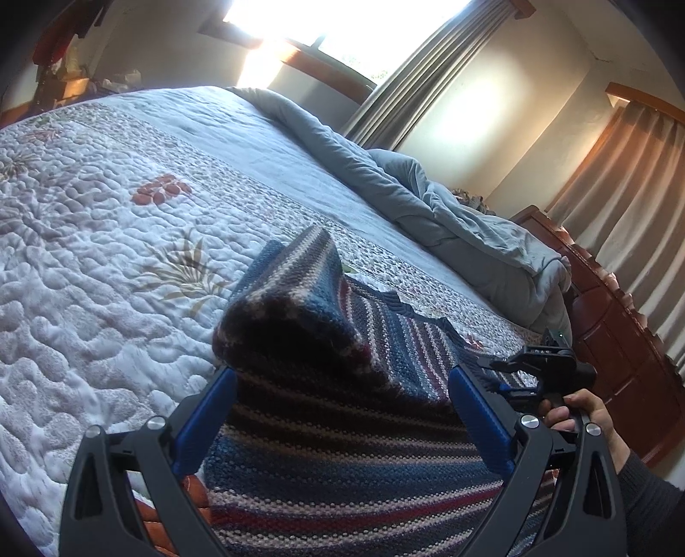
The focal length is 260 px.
The distance between the lens and the surface at x=347, y=269 is 40.7 cm.
From where the picture was taken, the surface at x=224, y=283 is about 22.5 cm away.
Out of the surface at x=462, y=480 and the surface at x=350, y=501, the one further from the camera is the surface at x=462, y=480.
The surface at x=379, y=423 lies at roughly 19.3 cm from the camera.
Checking the surface at x=362, y=408 against the surface at x=198, y=201, the farther from the camera turns out to be the surface at x=198, y=201.
